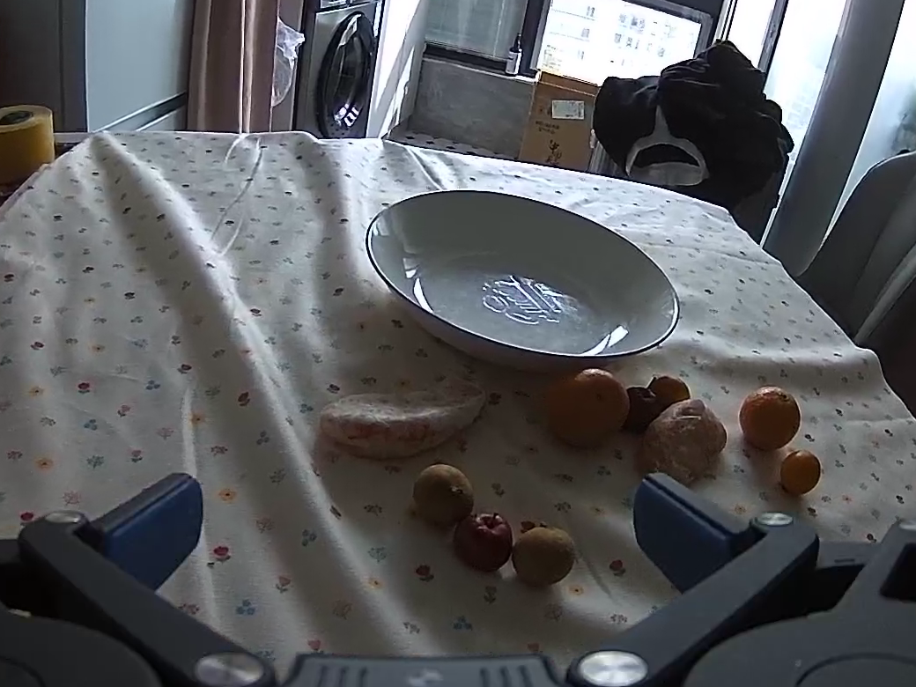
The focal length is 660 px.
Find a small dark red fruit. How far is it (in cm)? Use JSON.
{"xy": [484, 535], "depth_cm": 25.5}
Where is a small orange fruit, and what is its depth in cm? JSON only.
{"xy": [769, 417], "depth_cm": 34.3}
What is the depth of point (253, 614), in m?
0.23
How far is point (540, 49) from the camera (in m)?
2.80
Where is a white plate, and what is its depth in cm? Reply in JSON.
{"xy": [519, 281], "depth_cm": 45.6}
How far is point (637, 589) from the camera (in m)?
0.26
